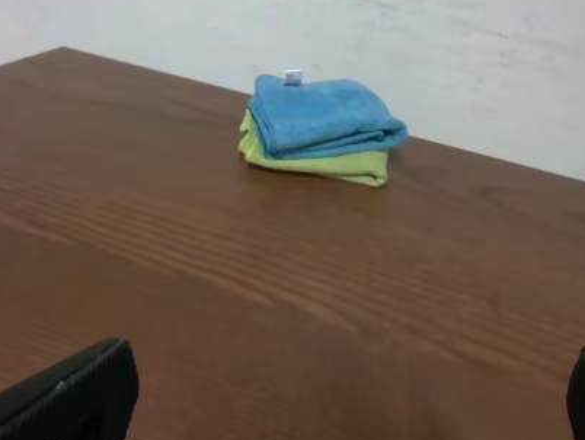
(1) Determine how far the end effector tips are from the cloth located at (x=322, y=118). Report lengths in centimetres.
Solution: 40.9 centimetres
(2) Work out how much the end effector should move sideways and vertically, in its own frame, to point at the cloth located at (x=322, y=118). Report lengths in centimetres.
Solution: 3.0 centimetres left / 6.8 centimetres down
